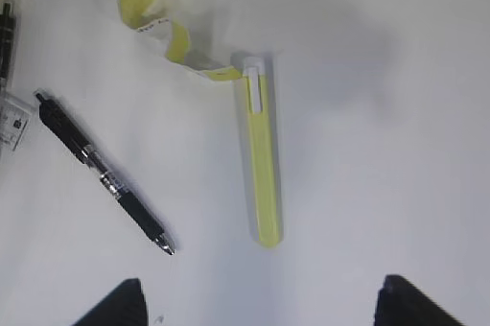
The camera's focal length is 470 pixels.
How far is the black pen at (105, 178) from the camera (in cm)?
33.1
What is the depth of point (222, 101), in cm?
32.4
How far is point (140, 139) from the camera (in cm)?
33.5
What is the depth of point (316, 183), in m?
0.321
